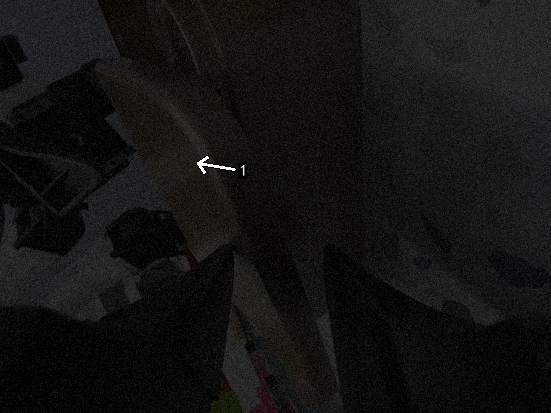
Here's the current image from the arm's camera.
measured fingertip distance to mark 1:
6.0 cm.
